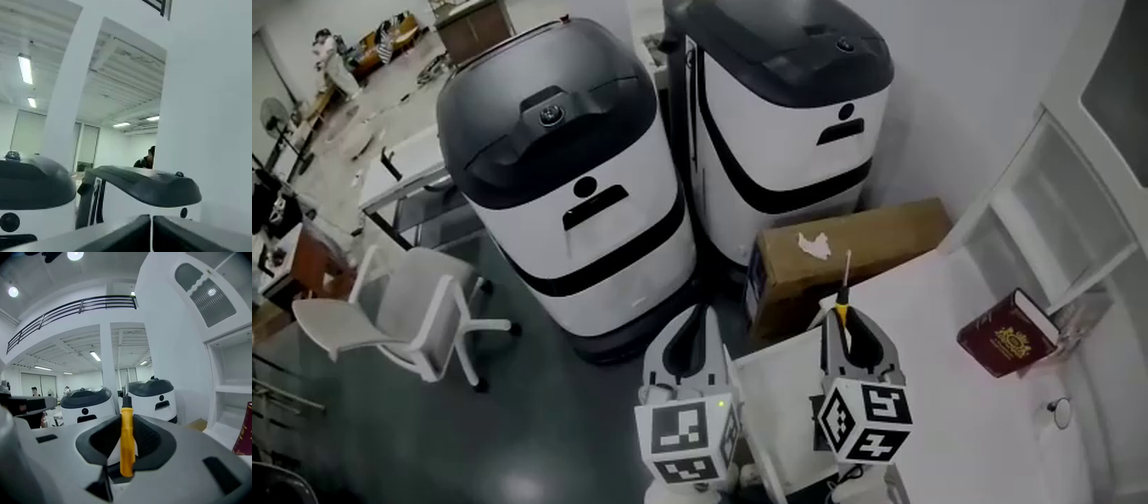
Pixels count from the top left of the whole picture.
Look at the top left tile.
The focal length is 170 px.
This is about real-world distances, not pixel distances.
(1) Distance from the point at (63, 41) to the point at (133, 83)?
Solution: Just about 1569mm.
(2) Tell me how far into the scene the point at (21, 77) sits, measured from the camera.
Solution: The camera is 3759mm from the point at (21, 77).
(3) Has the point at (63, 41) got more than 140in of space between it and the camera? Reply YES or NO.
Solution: NO
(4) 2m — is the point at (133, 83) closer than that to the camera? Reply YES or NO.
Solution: NO
